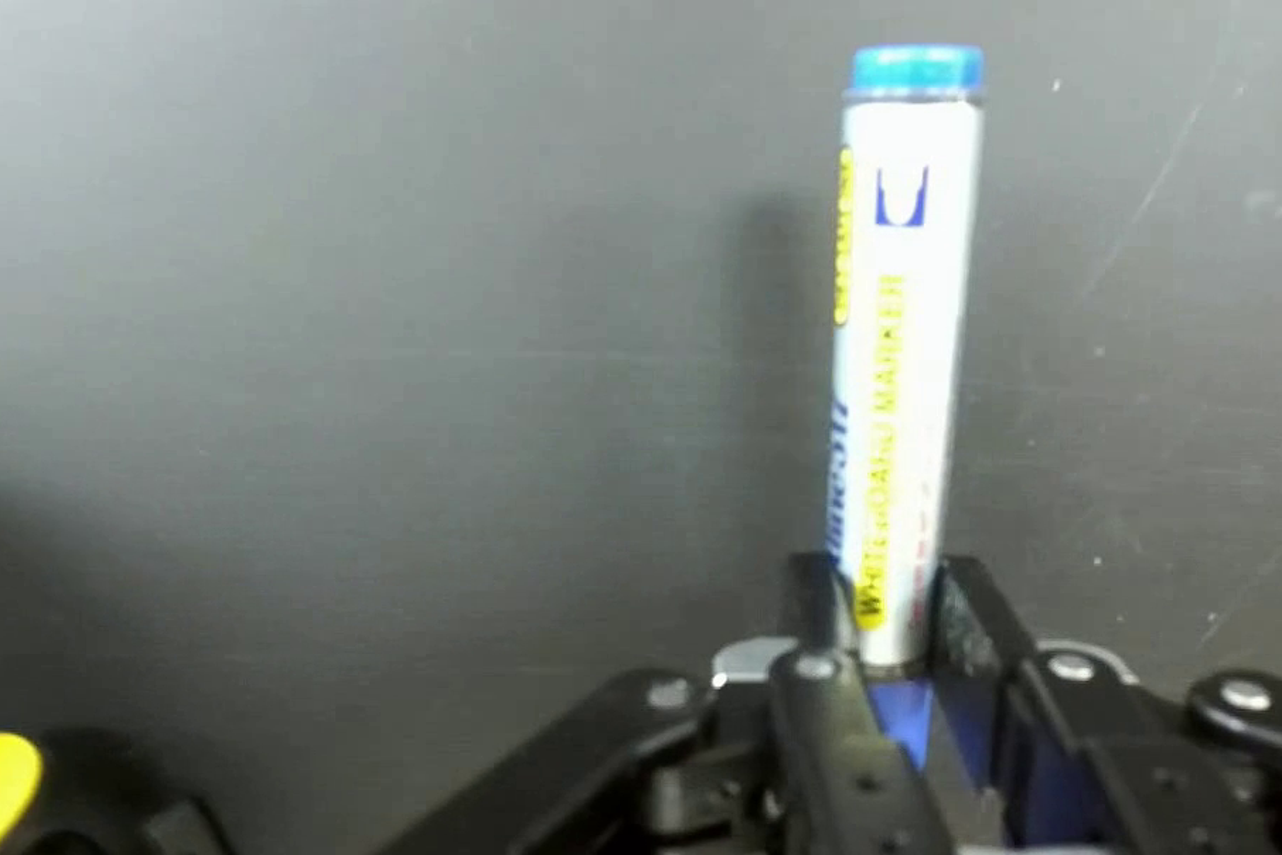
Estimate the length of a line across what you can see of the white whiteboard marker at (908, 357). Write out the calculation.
Physical size ~ 1.8 cm
Edges: (833, 353), (957, 361)
Size in pixels = sqrt((957 - 833)**2 + (361 - 353)**2) = 124 px
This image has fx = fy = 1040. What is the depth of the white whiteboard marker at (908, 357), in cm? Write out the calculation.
Distance from the camera = focal length * physical size / size in pixels = 1040 * 1.8 / 124 = 15.1 cm
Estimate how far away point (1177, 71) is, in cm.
19.1
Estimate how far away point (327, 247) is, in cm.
19.0
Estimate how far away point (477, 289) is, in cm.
19.4
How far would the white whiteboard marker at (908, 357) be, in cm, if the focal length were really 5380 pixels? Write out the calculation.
Distance from the camera = focal length * physical size / size in pixels = 5380 * 1.8 / 124 = 78.1 cm
